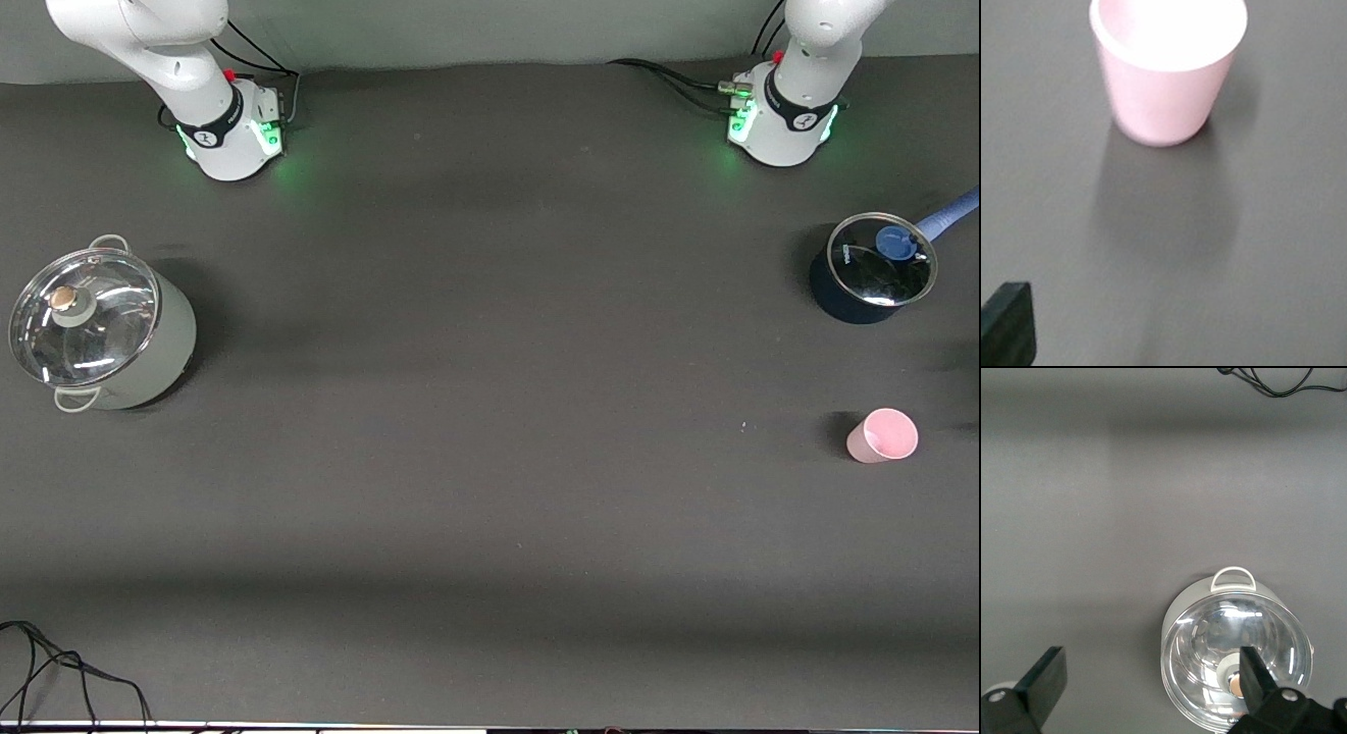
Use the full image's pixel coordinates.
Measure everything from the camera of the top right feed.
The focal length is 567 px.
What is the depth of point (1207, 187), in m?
0.316
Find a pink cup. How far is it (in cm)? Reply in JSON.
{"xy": [1167, 50], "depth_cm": 32.5}
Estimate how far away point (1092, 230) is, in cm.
29.1
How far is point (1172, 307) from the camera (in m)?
0.274
